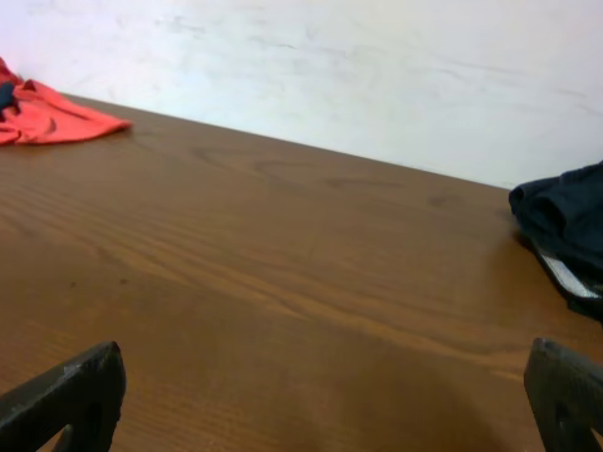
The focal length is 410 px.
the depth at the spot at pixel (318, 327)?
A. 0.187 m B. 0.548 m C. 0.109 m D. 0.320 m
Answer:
D. 0.320 m
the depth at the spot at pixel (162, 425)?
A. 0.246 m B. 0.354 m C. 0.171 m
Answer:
A. 0.246 m
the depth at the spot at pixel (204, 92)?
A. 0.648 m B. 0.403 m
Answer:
A. 0.648 m
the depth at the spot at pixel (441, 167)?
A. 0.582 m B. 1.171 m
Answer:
A. 0.582 m
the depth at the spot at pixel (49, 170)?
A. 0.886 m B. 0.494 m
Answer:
B. 0.494 m
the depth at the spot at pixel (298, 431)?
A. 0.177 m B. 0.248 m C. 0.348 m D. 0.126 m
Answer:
B. 0.248 m
